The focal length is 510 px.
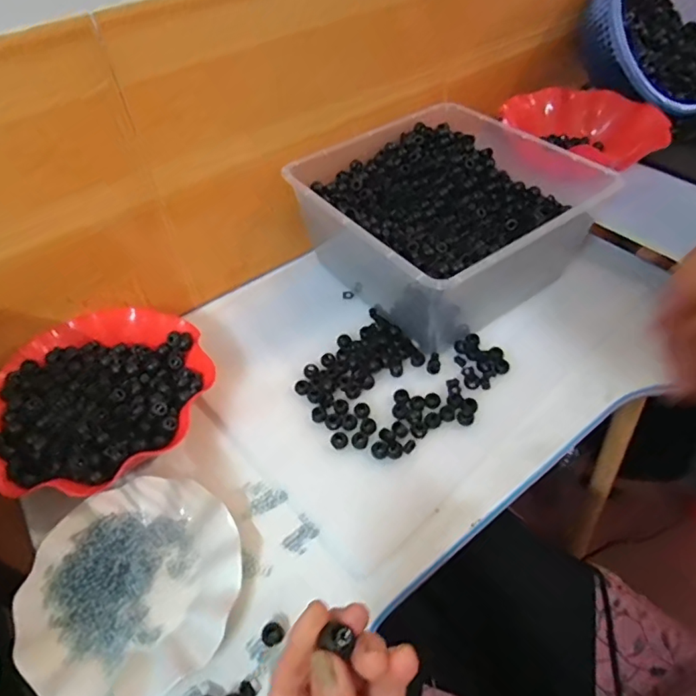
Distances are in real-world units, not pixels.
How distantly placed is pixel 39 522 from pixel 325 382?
314 mm

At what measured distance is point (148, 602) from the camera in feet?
1.47

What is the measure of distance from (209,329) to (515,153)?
1.578 ft

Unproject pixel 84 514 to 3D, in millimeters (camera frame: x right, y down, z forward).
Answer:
(-248, 156, 488)

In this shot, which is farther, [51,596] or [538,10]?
[538,10]

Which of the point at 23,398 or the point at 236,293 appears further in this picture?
the point at 236,293

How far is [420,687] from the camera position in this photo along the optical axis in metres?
0.48

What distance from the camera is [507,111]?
789 millimetres

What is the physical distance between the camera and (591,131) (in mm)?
799

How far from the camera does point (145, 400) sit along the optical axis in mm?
526

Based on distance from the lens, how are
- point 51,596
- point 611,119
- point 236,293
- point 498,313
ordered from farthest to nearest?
point 611,119 → point 236,293 → point 498,313 → point 51,596

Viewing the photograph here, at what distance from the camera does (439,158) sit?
71.8 cm

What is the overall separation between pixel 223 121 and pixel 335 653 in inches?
22.49

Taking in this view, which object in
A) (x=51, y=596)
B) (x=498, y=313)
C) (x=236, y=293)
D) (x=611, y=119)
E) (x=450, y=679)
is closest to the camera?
(x=51, y=596)

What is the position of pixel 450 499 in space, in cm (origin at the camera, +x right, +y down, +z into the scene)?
(9.9, 14.5, 50.1)

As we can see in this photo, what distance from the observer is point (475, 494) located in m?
0.50

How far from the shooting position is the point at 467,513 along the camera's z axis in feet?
1.62

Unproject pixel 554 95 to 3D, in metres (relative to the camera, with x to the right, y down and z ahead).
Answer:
(0.342, -0.417, 0.836)

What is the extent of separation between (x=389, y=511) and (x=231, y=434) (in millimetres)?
191

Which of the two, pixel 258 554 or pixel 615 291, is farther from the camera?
pixel 615 291

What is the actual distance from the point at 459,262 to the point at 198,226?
0.34 meters

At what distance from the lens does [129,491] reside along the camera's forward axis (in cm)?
49.9

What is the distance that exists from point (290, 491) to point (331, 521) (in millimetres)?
52
